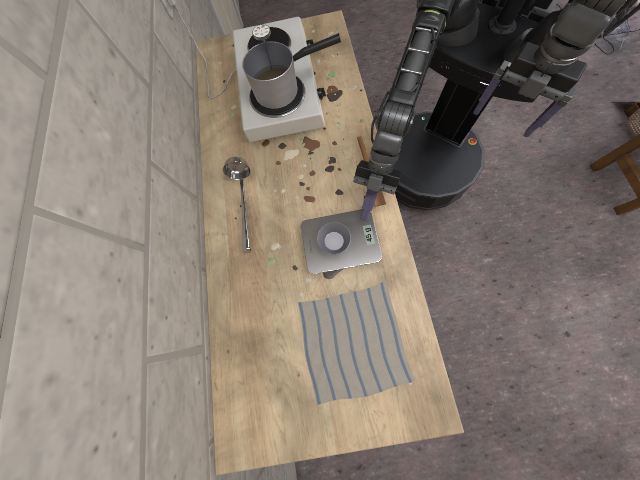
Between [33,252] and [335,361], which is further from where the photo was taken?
[335,361]

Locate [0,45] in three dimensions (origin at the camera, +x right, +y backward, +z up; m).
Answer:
(-0.433, -0.356, 0.264)

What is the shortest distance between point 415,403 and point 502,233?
140.6 centimetres

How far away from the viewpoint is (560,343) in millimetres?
1442

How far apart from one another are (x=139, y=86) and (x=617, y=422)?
7.994 feet

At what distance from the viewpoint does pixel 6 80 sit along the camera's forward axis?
0.355 meters

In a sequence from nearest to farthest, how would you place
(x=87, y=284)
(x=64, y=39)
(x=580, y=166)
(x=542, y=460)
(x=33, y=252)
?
(x=33, y=252) → (x=87, y=284) → (x=64, y=39) → (x=542, y=460) → (x=580, y=166)

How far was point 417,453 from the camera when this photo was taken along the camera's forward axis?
4.432 feet

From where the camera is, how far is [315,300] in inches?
29.45

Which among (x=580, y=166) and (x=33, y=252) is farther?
(x=580, y=166)

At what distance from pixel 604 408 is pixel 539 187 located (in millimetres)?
1257

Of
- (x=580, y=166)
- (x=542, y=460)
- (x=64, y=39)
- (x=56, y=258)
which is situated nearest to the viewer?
(x=56, y=258)

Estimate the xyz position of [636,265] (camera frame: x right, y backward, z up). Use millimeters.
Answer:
(1839, -1525, -148)

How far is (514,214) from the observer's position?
1667 mm

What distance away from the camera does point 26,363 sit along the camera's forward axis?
31.7 centimetres

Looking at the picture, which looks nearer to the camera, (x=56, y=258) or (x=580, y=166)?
(x=56, y=258)

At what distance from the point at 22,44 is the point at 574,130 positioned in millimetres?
2644

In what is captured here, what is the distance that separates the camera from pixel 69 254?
39.5 cm

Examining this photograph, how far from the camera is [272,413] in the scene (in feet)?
2.219

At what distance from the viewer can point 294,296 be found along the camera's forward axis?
757 millimetres

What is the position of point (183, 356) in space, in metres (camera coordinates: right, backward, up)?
(-0.323, -0.622, -0.276)

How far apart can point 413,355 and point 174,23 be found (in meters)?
1.331

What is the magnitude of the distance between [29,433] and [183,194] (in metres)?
0.585
